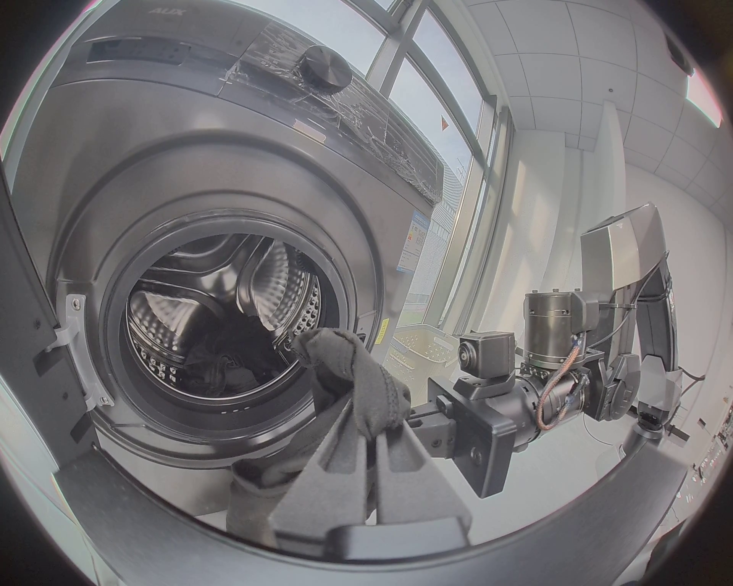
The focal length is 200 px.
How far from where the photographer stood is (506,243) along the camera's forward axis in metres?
1.996

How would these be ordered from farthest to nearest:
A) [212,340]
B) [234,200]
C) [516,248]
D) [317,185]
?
1. [516,248]
2. [212,340]
3. [317,185]
4. [234,200]

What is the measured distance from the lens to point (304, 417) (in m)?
0.315

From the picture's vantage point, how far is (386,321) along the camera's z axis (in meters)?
0.373

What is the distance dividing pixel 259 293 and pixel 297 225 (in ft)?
1.117

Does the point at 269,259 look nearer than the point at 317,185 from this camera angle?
No

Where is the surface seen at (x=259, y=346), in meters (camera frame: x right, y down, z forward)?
(-0.254, 0.129, 0.423)

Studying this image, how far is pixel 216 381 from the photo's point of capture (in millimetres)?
288

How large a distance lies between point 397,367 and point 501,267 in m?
2.086

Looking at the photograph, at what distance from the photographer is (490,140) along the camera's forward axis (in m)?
1.677

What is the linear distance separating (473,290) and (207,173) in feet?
7.903

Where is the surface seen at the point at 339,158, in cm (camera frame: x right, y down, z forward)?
(-3.1, -14.9, 19.5)

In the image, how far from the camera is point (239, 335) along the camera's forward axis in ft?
1.356

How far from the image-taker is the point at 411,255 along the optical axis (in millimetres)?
357

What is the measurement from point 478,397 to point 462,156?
7.278ft

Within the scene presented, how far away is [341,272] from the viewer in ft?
0.882

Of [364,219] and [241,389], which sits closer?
[364,219]

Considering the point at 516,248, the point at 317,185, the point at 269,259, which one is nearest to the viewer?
the point at 317,185

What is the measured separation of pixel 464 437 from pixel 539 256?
100.57 inches

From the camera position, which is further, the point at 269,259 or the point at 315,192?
the point at 269,259

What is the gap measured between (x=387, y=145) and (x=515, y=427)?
301 mm

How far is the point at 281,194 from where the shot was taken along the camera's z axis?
18.0cm

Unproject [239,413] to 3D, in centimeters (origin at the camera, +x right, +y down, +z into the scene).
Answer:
(-21.4, 20.4, 26.5)
